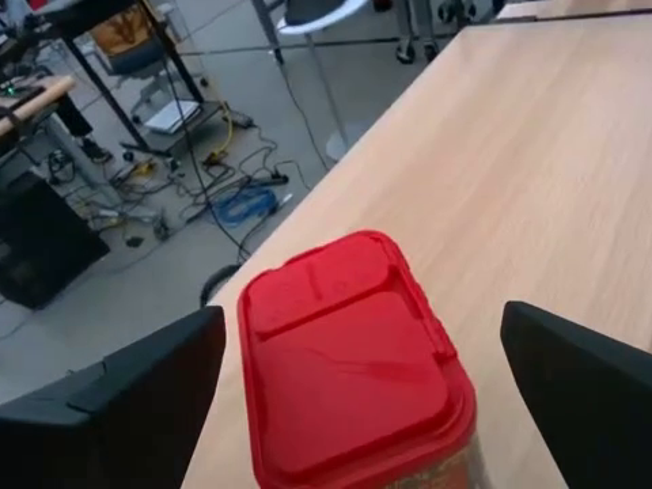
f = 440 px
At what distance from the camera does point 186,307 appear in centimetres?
~183.1cm
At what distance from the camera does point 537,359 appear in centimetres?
~9.1cm
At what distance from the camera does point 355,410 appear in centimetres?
~8.8cm
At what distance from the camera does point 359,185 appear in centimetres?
~27.8cm
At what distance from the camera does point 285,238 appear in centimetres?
~26.6cm
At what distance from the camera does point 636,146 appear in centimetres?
~22.2cm
